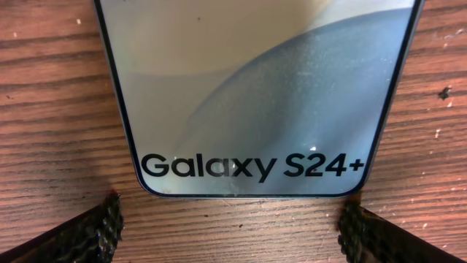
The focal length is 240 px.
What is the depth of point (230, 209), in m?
0.093
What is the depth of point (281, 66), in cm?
6.2
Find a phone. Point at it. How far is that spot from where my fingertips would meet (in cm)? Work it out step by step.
Where the fingertips would meet: at (231, 216), depth ≈ 9.5 cm
Phone: at (255, 79), depth ≈ 6.4 cm
Forward = object depth - fingertip depth = 6.4 - 9.5 = -3.1 cm
Right of the fingertips ≈ 0.7 cm
Down from the fingertips ≈ -4.8 cm
Straight-line distance = √(forward² + right² + down²) = √((-3.1)² + 0.7² + (-4.8)²) = 5.8 cm
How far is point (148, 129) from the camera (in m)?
0.071
